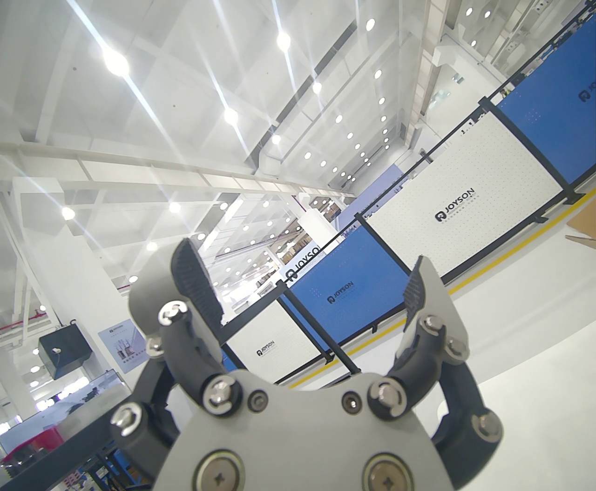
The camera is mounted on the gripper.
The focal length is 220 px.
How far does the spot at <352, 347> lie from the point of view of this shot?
2.59 m.
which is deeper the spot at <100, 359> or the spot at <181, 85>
The spot at <181, 85>.
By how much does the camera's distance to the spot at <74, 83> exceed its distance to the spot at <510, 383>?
4.12 m.
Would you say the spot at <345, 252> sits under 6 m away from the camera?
Yes.
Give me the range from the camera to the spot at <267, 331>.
3.08 m.
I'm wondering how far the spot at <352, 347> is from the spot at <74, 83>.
7.81 m.
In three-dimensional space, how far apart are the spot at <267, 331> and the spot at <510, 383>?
2.98 m.
